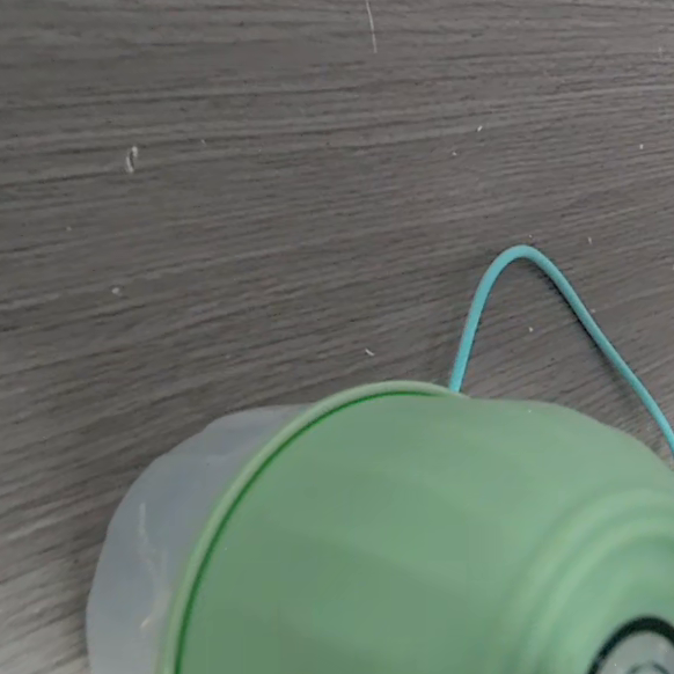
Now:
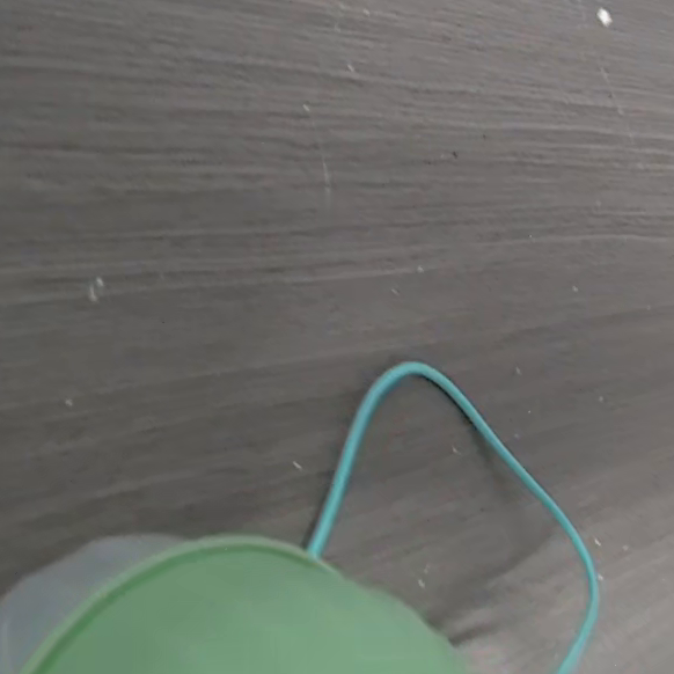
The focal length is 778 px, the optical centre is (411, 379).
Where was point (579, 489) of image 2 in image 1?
[660, 365]
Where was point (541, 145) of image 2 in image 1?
out of view
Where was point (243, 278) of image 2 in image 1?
[292, 142]
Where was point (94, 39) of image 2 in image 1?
out of view
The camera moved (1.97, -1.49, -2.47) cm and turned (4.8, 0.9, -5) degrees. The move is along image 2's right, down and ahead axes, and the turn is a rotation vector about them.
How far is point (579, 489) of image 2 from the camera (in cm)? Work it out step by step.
Same point in image 1: (660, 365)
Lens distortion: small, but non-square pixels can throw off triangulation
Depth ≈ 32.5 cm
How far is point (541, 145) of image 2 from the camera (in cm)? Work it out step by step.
Same point in image 1: out of view, so can't triangulate
Depth ≈ 32.1 cm
